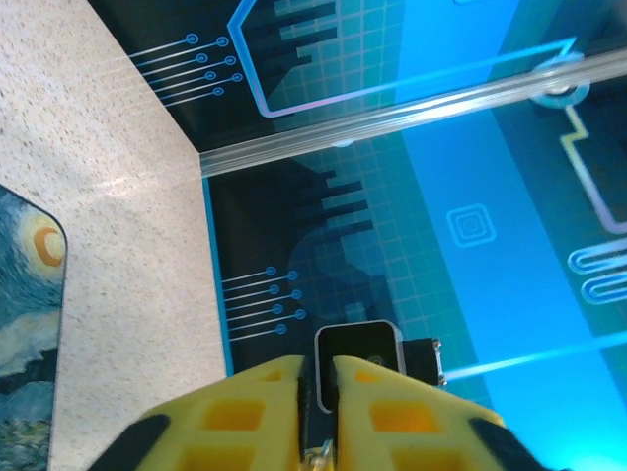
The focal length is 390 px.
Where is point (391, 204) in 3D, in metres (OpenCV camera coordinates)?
(0.151, -0.059, 0.745)

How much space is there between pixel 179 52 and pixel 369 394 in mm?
611

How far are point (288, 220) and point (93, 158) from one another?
421mm

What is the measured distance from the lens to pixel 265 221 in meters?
0.764

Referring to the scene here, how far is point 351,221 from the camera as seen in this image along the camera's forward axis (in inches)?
29.28

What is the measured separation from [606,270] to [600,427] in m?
0.252

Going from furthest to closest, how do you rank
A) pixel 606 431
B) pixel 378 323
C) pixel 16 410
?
1. pixel 606 431
2. pixel 378 323
3. pixel 16 410

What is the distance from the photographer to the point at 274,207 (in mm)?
771

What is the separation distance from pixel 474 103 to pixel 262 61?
0.445 m

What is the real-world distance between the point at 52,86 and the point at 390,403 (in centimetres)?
40.0

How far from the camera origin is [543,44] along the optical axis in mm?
710

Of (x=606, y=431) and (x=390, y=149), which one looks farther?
(x=390, y=149)

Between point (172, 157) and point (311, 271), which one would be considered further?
point (311, 271)

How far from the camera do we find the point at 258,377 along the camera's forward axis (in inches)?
3.04

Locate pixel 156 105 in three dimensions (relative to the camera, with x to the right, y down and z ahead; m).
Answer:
(-0.240, -0.199, 0.583)

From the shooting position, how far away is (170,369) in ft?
1.419

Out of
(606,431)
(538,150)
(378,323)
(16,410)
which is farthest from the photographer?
(538,150)

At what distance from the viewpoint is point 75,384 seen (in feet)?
0.923

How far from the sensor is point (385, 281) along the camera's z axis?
0.698m

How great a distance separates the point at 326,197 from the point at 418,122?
248 mm

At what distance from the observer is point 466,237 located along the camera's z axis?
27.79 inches

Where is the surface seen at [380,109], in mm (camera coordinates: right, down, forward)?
(137, -259, 785)

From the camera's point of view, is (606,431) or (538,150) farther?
(538,150)
